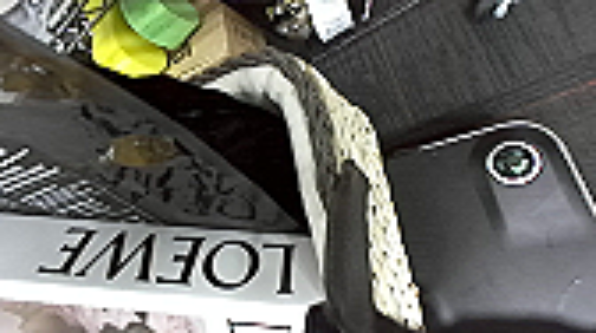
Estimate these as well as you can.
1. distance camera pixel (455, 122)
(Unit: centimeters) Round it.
About 67 cm.
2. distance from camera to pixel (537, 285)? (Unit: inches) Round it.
About 14 in.
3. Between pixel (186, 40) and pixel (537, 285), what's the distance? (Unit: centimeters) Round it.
About 66 cm.
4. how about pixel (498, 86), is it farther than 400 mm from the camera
Yep.
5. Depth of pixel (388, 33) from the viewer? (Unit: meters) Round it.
About 0.74 m.
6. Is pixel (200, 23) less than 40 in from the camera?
Yep.
